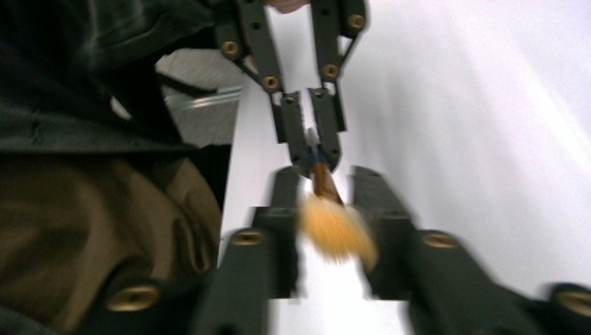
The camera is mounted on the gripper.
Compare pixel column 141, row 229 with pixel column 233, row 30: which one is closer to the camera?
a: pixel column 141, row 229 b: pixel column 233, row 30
b: pixel column 233, row 30
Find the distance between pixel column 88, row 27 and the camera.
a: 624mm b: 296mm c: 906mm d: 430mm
b: 296mm
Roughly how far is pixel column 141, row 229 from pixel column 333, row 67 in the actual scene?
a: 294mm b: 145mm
a: 294mm
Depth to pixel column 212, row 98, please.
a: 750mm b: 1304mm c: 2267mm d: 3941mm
b: 1304mm
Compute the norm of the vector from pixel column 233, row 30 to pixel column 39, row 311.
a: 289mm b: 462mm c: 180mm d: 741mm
a: 289mm
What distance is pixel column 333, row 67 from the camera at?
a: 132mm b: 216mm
a: 132mm
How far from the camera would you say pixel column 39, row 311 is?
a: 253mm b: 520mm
a: 253mm
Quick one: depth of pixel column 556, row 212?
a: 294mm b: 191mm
b: 191mm
